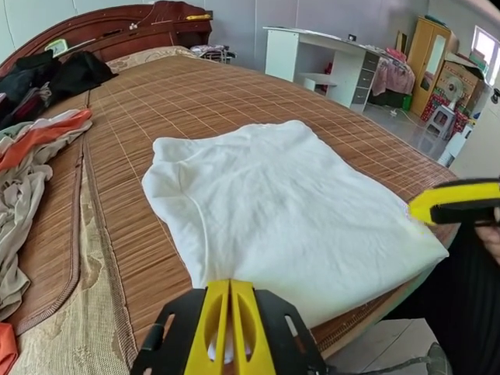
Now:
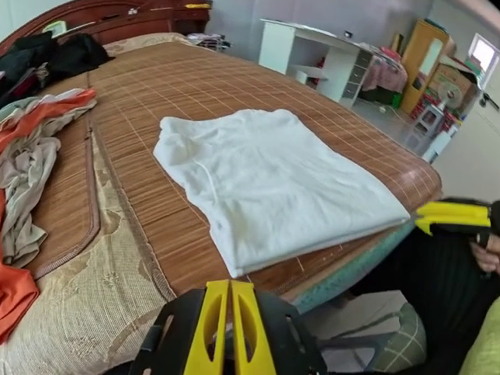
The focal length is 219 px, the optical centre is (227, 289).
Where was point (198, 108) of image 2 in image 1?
[196, 125]
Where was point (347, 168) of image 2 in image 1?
[371, 191]
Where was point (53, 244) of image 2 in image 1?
[35, 294]
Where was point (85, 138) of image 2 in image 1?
[75, 165]
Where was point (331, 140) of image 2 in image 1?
[348, 153]
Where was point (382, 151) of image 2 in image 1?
[405, 163]
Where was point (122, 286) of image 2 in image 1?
[93, 366]
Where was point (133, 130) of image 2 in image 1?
[125, 155]
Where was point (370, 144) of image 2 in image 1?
[390, 154]
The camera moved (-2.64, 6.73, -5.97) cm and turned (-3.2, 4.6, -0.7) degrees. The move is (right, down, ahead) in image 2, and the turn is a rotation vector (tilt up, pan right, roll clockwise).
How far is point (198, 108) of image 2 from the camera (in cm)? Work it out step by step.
In image 1: (196, 125)
Lens distortion: too large to triangulate
Depth by eye: about 51.2 cm
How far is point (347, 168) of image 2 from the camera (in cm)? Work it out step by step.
In image 1: (371, 191)
Lens distortion: too large to triangulate
Depth by eye: about 36.3 cm
